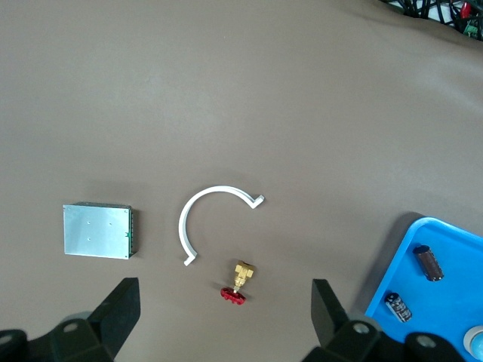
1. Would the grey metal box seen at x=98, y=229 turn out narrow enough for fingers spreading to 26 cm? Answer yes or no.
Yes.
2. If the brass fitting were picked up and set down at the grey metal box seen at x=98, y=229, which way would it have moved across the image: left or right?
Left.
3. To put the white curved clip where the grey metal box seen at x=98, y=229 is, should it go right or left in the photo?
Left.
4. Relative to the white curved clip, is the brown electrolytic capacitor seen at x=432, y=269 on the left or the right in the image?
Right.
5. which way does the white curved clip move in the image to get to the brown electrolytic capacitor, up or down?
Down.
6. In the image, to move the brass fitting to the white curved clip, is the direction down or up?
Up.
